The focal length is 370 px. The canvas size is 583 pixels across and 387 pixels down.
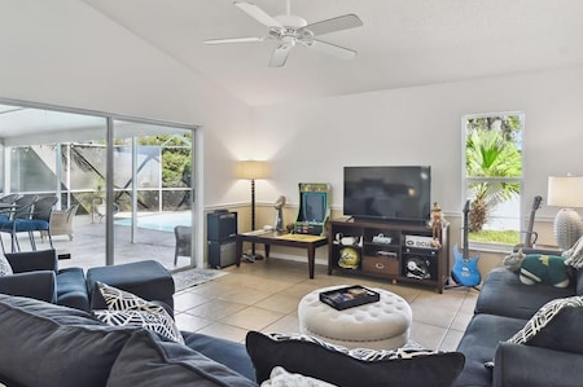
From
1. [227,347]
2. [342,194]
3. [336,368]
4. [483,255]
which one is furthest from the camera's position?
[342,194]

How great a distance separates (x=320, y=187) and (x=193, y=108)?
206 centimetres

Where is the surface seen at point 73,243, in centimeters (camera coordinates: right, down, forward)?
(-232, 53, 417)

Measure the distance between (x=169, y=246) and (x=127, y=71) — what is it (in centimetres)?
227

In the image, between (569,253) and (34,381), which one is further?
(569,253)

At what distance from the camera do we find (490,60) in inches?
147

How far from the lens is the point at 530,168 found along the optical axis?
388cm

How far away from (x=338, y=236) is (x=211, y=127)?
2370 millimetres

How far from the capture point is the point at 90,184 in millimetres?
4276

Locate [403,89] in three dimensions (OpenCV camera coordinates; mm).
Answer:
(1462, -1347, 4626)

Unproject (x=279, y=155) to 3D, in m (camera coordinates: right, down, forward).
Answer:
(-0.17, -0.60, 5.79)

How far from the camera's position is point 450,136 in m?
4.34

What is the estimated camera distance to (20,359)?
1100mm

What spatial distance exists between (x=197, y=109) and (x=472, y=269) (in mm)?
4012

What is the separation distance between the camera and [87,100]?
3971mm

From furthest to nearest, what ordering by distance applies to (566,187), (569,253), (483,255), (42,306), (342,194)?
(342,194)
(483,255)
(566,187)
(569,253)
(42,306)

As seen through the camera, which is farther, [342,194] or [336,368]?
[342,194]

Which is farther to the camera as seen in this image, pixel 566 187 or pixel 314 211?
pixel 314 211

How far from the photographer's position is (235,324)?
3.38 meters

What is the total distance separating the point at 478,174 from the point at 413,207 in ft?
2.82

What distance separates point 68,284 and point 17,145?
163 centimetres

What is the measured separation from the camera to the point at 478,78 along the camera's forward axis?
4.11 metres

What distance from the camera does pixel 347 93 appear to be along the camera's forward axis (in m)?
5.02
